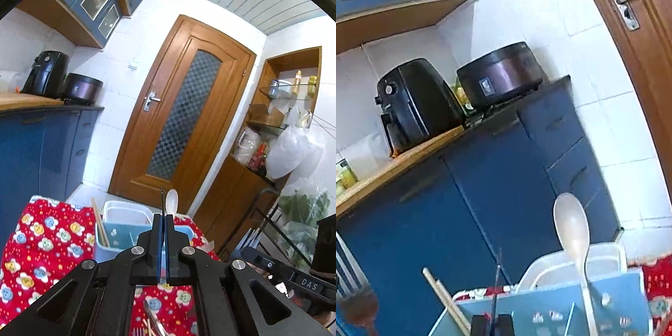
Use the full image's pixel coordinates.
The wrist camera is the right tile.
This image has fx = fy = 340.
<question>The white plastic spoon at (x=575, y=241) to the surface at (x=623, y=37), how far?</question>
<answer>116.3 centimeters.</answer>
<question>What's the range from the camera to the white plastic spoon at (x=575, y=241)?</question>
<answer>27.2 centimeters.</answer>
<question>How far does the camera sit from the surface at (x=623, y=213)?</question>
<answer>158.6 centimeters.</answer>
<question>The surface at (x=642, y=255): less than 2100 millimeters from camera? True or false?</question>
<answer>True.</answer>
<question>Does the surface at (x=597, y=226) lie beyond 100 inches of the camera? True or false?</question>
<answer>False.</answer>
